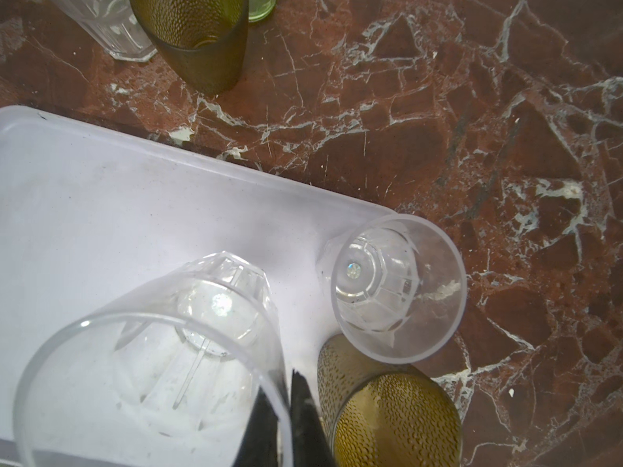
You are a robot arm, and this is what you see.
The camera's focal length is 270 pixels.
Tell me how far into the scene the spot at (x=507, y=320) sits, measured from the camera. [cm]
28.9 cm from the camera.
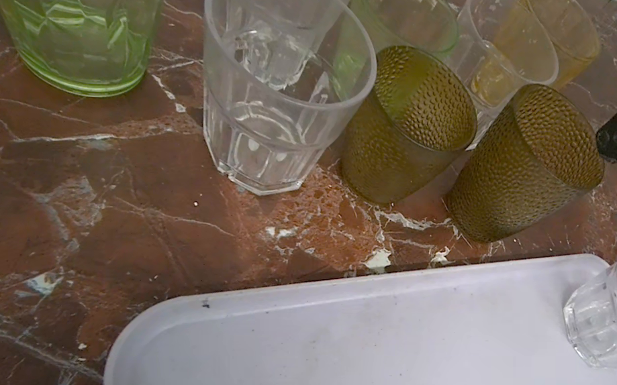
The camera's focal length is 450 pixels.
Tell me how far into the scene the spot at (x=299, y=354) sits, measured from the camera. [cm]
25.0 cm from the camera.
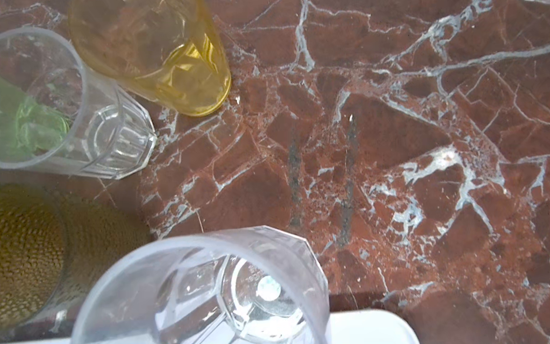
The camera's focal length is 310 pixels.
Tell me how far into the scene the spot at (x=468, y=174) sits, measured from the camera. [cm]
23.8 cm from the camera.
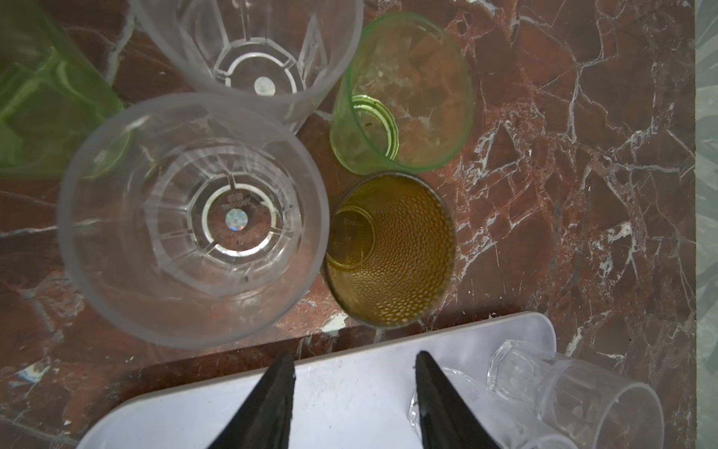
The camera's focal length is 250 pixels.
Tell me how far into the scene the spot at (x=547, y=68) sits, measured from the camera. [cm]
26.9 cm from the camera.
